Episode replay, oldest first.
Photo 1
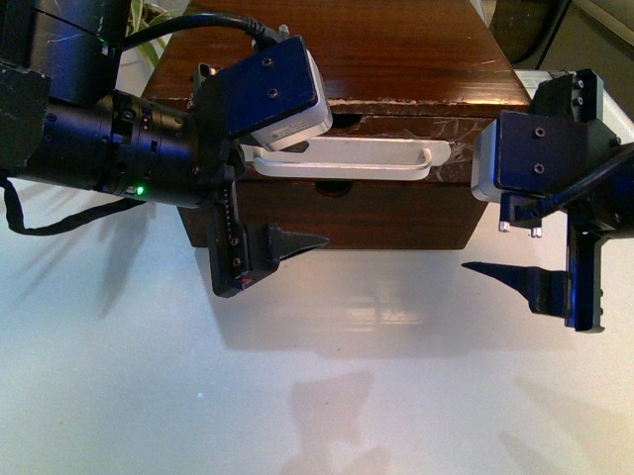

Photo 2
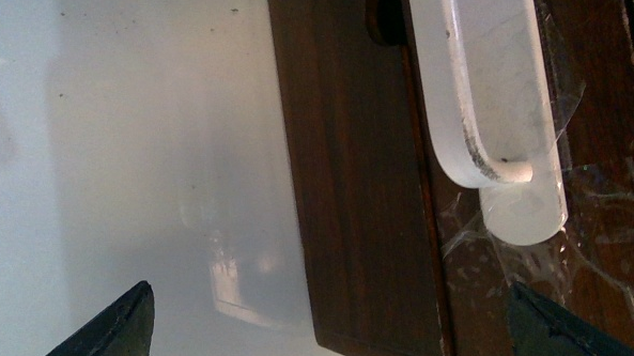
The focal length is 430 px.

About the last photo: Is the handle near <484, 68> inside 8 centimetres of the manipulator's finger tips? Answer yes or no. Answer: no
